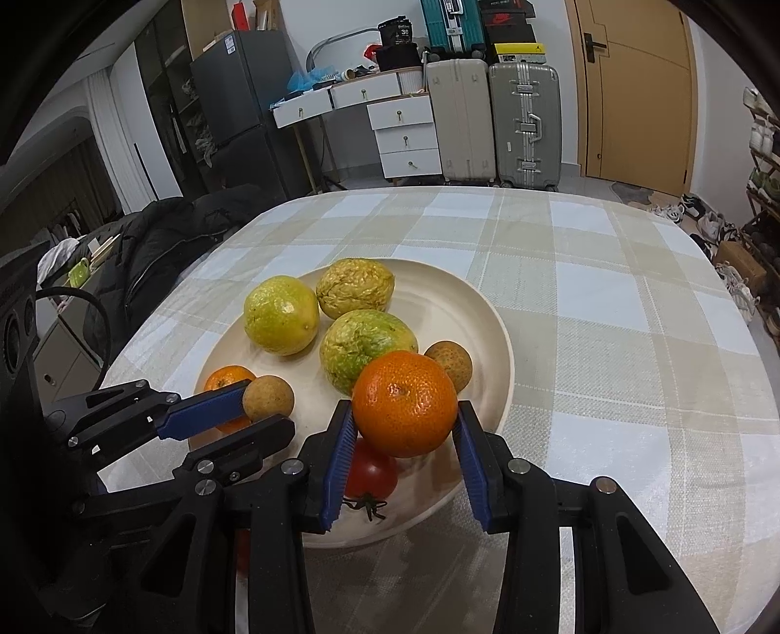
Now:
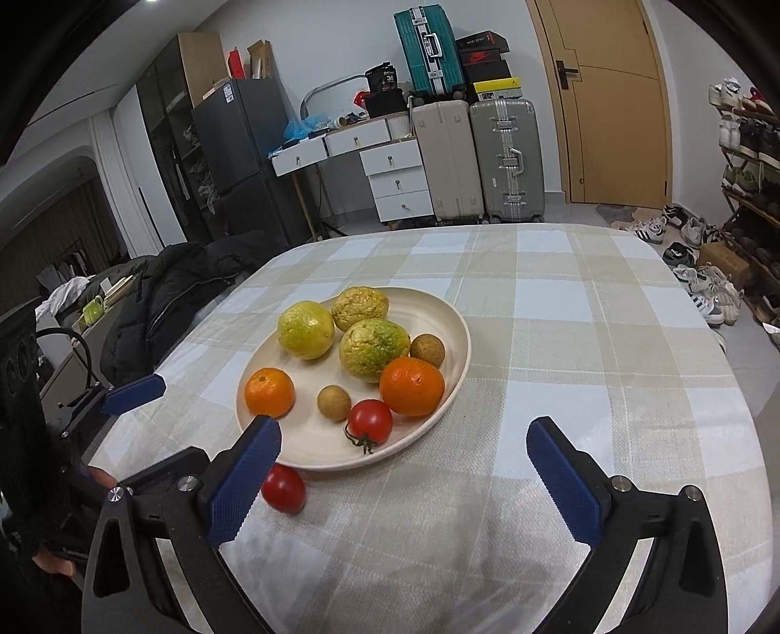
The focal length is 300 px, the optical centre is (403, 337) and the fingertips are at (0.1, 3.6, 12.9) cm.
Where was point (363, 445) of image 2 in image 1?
[366, 508]
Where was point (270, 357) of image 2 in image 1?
[236, 349]
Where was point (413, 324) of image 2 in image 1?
[425, 313]
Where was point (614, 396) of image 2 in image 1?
[675, 443]
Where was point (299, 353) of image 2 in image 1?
[270, 349]
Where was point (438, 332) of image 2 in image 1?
[460, 330]
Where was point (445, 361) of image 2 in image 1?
[472, 381]
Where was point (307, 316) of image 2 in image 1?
[280, 301]
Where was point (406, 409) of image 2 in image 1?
[400, 452]
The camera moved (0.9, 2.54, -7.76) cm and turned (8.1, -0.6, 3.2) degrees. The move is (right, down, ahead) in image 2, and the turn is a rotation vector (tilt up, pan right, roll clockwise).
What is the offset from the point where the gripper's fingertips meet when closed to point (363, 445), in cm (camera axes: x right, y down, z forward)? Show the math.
Same point in image 1: (366, 508)
Lens distortion: too large to triangulate
Depth by eye: about 18.7 cm
Right of the camera: about -2.6 cm
Down from the camera: about 7.1 cm
Offset = (right, down, depth) - fingertips = (-2.6, 7.1, 18.7) - (0.1, 3.6, 12.9) = (-2.7, 3.5, 5.8) cm
Would closing now pinch that exact spot? no
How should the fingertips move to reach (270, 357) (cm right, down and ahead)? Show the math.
Same point in image 1: (236, 349)
Lens distortion: significant, but it mostly cancels in the depth
Without the rotation = (236, 349) rotated by (-8.1, 0.6, -3.2) degrees = (239, 401)
Parallax in y = 401 - 357 = 44 px
Pixels from centre = 401 - 337 = 64 px
Depth = (focal length * move down - pixels from centre * move ahead) / parallax = (300 * 2.54 - 64 * (-7.76)) / 44 = (762 - (-496.64)) / 44 = 1258.64 / 44 = 28.6 cm
Right of the camera: about -13.7 cm
Down from the camera: about 2.0 cm
Offset = (right, down, depth) - fingertips = (-13.7, 2.0, 28.6) - (0.1, 3.6, 12.9) = (-13.8, -1.6, 15.7) cm
Would closing now pinch that exact spot? no
